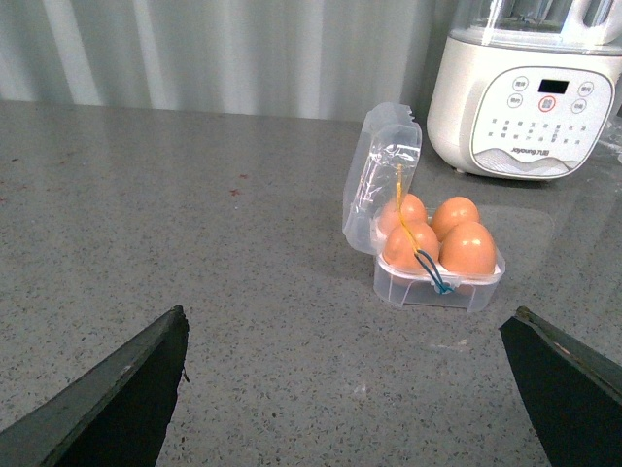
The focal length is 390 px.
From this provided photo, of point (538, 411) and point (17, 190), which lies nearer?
point (538, 411)

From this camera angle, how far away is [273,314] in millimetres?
291

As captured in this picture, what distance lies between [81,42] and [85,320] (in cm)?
63.2

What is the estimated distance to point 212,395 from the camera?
0.231 metres

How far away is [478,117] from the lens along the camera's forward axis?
46.6cm

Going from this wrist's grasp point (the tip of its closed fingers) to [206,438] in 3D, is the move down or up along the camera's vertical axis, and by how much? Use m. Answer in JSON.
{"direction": "down", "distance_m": 0.086}

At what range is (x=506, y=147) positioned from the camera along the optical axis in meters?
0.478

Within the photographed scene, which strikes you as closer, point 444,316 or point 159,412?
point 159,412

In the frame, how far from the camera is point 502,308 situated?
0.312 m

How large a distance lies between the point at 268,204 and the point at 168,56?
44.3 centimetres

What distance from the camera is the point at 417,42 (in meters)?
0.679

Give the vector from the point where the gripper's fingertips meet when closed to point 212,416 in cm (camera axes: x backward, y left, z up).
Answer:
(-11.8, 6.5, -7.9)

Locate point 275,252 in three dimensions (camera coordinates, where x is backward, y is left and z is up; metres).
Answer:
(-0.360, 0.032, -0.012)

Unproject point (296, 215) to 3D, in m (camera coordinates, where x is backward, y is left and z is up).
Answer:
(-0.423, 0.015, 0.026)

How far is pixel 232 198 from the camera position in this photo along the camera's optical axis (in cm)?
44.6

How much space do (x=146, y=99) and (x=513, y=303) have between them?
0.715 metres

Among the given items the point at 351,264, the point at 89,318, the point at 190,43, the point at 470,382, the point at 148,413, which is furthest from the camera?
the point at 190,43

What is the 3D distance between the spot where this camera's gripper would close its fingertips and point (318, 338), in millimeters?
179

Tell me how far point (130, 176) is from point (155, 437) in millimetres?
459

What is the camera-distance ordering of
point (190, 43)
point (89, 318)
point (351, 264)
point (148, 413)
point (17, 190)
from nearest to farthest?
point (148, 413) → point (89, 318) → point (351, 264) → point (17, 190) → point (190, 43)

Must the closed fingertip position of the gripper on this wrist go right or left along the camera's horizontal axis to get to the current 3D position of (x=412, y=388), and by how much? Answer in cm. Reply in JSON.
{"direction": "right", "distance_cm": 5.5}

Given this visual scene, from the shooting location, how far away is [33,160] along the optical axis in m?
0.509

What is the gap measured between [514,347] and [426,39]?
0.709 meters

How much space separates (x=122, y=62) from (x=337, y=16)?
39.7 cm

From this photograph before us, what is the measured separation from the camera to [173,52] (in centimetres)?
69.4

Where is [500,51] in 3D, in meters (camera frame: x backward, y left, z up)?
(-0.441, -0.218, 0.216)

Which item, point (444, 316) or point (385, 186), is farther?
point (444, 316)
